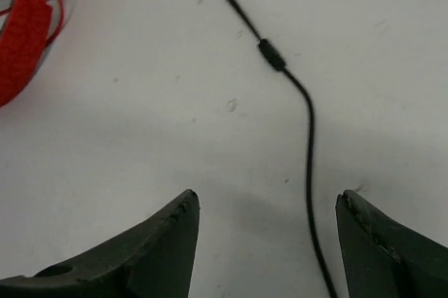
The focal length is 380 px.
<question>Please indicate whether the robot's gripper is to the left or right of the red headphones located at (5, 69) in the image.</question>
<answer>right</answer>
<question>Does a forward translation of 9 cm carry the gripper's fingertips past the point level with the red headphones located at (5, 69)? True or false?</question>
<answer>false</answer>
